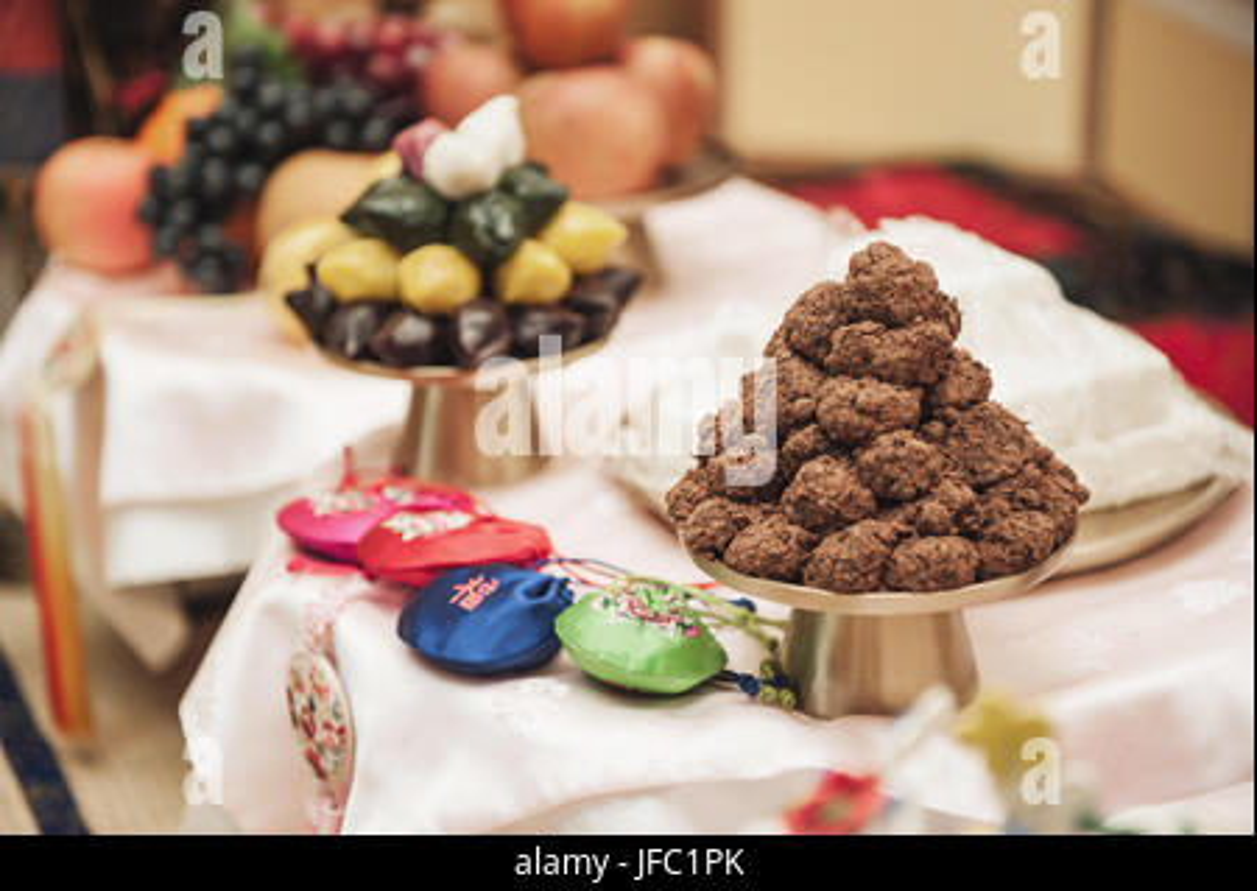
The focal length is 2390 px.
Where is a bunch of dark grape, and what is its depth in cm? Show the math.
Pixel: (250, 160)
Edge pixels: (155, 241), (350, 82)
Size in pixels = sqrt((350 - 155)^2 + (241 - 82)^2) = 252 px
Real size ≈ 19.9 cm
Distance = focal length * real size / size in pixels = 2390 * 19.9 / 252 = 188.7 cm
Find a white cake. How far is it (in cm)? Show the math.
Pixel: (1034, 375)
Edge pixels: (677, 336), (1247, 431)
Size in pixels = sqrt((1247 - 677)^2 + (431 - 336)^2) = 578 px
Real size ≈ 32.0 cm
Distance = focal length * real size / size in pixels = 2390 * 32.0 / 578 = 132.3 cm
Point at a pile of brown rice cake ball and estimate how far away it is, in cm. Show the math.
Pixel: (875, 448)
Edge pixels: (702, 437), (1071, 470)
Size in pixels = sqrt((1071 - 702)^2 + (470 - 437)^2) = 370 px
Real size ≈ 17.5 cm
Distance = focal length * real size / size in pixels = 2390 * 17.5 / 370 = 113.0 cm
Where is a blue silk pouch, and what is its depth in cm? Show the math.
Pixel: (487, 618)
Edge pixels: (398, 629), (571, 604)
Size in pixels = sqrt((571 - 398)^2 + (629 - 604)^2) = 175 px
Real size ≈ 9.0 cm
Distance = focal length * real size / size in pixels = 2390 * 9.0 / 175 = 122.9 cm
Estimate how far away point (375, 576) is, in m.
1.338
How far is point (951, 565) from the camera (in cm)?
111.3
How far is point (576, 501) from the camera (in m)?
1.451
